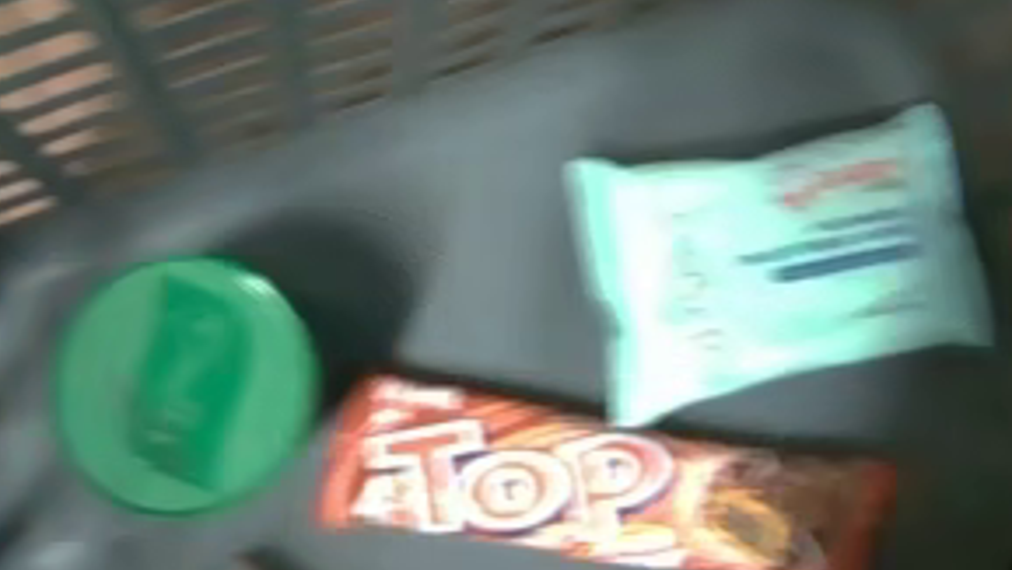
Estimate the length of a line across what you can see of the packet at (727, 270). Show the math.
Actual size ~ 13.0 cm
Edge pixels: (595, 295), (964, 228)
Size in pixels = sqrt((964 - 595)**2 + (295 - 228)**2) = 375 px
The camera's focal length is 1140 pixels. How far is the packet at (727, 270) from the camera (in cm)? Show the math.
Distance from the camera = focal length * actual size / size in pixels = 1140 * 13.0 / 375 = 39.5 cm
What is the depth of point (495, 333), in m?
0.376
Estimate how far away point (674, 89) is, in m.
0.397
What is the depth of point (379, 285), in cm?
37.4
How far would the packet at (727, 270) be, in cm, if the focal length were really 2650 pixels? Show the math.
Distance from the camera = focal length * actual size / size in pixels = 2650 * 13.0 / 375 = 91.9 cm
